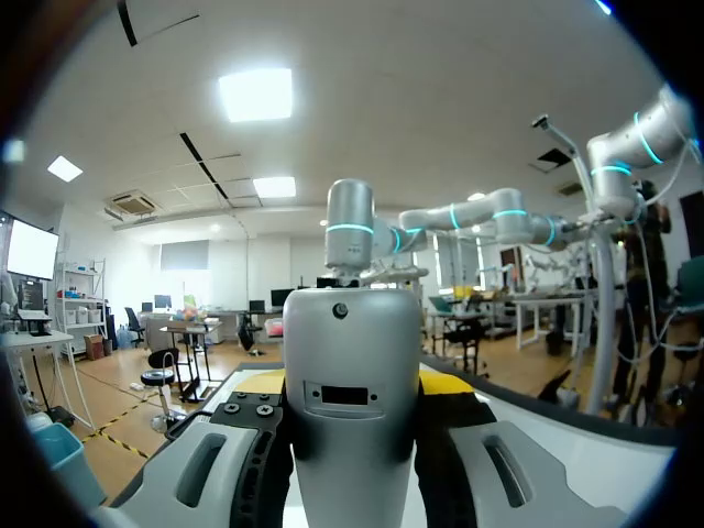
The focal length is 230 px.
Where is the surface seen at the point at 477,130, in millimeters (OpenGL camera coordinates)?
(1317, 1555, -1955)

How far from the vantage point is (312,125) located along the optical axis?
1.963 metres

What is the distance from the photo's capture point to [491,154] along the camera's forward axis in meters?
2.380

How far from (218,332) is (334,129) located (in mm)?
4646

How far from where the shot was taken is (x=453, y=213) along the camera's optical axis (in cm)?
77.3

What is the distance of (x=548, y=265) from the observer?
9.147 ft

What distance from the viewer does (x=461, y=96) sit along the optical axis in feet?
4.884

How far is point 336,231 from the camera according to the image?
0.451 m

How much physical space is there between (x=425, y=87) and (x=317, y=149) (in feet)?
4.587

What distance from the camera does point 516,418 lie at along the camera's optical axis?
267mm

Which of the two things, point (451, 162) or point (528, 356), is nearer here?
point (528, 356)

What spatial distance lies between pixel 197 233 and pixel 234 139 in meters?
3.247

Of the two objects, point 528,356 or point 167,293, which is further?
point 167,293

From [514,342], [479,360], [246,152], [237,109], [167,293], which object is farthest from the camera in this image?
[167,293]

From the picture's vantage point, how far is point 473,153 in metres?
2.421

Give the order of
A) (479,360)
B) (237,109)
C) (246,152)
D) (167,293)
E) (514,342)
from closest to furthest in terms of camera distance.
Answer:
1. (237,109)
2. (246,152)
3. (479,360)
4. (514,342)
5. (167,293)

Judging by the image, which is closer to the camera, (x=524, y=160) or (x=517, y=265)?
(x=524, y=160)

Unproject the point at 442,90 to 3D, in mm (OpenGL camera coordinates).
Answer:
(738, 1576, -1465)

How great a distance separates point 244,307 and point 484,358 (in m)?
4.455

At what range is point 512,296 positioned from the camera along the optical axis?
3.444 metres

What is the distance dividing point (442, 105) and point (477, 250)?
152.20 inches

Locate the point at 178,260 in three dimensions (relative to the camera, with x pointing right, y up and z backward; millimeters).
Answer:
(-4174, 282, -4267)

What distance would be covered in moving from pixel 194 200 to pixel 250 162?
61.71 inches
